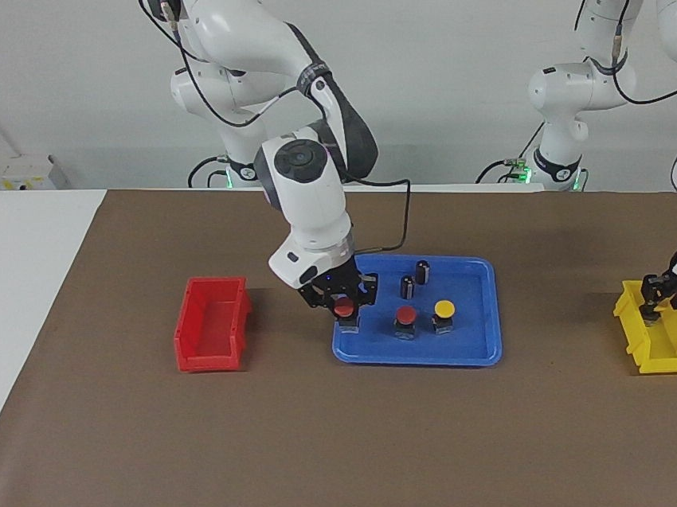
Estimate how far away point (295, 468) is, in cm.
84.8
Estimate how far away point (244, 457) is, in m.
0.859
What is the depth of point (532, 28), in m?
1.540
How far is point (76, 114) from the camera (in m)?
1.727
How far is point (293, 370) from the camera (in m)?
0.955
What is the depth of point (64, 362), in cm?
95.4
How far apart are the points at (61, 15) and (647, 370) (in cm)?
185.1
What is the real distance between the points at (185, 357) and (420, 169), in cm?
133.8
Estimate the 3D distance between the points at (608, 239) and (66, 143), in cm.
191.6
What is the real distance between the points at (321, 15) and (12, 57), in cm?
100.0
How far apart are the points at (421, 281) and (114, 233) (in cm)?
73.1
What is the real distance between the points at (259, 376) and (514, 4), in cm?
131.2
